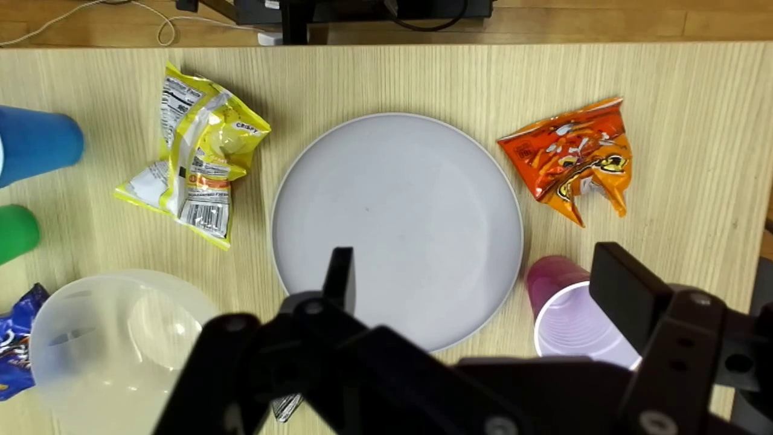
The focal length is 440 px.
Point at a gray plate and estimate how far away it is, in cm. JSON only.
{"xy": [395, 205], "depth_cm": 46.6}
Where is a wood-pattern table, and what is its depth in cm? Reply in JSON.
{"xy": [392, 78], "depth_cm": 44.3}
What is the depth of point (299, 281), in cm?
48.8
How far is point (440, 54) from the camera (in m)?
0.434
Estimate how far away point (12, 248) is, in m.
0.471
